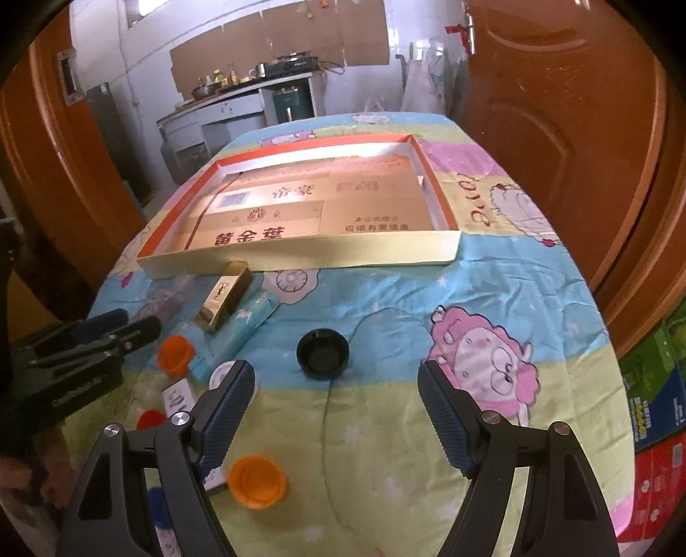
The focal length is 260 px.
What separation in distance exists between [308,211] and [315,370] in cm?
16.6

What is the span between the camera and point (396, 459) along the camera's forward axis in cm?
11.4

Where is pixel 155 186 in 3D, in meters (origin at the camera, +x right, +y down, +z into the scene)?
(-2.029, -1.185, 2.246)

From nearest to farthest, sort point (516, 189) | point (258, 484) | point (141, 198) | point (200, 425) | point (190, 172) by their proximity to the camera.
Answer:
point (200, 425) → point (258, 484) → point (516, 189) → point (190, 172) → point (141, 198)

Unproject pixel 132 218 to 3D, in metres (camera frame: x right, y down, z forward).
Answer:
(-0.314, -0.114, 0.301)

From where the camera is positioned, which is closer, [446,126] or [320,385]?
[320,385]

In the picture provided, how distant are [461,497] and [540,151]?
723 millimetres

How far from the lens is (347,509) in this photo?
0.329ft

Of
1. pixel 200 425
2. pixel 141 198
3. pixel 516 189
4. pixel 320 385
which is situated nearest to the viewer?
pixel 200 425

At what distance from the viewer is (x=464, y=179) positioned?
0.280 metres

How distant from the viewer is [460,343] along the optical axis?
151 mm

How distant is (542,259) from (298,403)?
231mm

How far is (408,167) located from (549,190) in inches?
18.25

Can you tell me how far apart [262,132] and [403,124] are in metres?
0.342

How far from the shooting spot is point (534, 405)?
0.381 feet

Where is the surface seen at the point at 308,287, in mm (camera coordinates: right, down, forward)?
(-23, -4, 197)

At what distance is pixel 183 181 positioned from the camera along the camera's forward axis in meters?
1.824

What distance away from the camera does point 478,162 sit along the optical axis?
12.36 inches

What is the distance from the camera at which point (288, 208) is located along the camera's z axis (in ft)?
0.862

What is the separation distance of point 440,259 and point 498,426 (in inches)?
5.74

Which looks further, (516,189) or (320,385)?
(516,189)

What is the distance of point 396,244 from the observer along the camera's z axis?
182 millimetres

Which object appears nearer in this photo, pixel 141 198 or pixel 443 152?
pixel 443 152
